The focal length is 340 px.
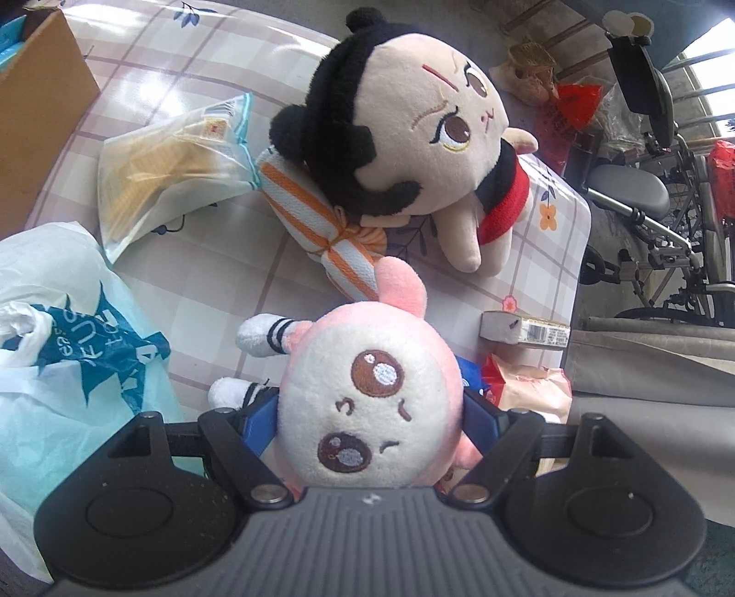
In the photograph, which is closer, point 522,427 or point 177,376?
point 522,427

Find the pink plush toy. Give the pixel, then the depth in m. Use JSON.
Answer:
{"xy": [368, 404], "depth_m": 0.111}

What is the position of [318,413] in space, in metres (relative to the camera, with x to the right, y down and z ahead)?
(-0.017, 0.032, 0.112)

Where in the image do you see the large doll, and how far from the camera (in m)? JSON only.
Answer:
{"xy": [414, 152], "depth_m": 0.185}

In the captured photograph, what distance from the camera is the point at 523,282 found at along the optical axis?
0.343 metres

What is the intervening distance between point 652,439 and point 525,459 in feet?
2.766

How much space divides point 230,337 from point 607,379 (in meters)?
0.935

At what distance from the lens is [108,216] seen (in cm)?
18.0

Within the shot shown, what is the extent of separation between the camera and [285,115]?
7.07 inches

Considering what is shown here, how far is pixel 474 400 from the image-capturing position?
11.8 cm

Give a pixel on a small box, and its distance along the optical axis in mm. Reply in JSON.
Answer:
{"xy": [524, 331], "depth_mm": 276}

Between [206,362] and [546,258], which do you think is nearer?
[206,362]

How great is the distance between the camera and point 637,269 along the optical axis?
77.8cm

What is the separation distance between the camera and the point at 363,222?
227 mm

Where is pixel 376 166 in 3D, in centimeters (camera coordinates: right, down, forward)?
(0.5, -8.8, 18.9)

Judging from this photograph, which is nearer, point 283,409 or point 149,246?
point 283,409

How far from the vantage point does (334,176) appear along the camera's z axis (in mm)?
198

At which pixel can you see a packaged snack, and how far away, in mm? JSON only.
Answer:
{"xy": [170, 170], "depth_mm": 188}

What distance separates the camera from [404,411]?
0.111 m

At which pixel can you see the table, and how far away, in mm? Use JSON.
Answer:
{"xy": [285, 276], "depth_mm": 258}

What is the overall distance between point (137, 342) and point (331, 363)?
0.112 metres

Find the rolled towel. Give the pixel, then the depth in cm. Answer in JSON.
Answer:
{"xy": [317, 225], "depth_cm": 21.9}

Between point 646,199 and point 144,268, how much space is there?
3.074 feet
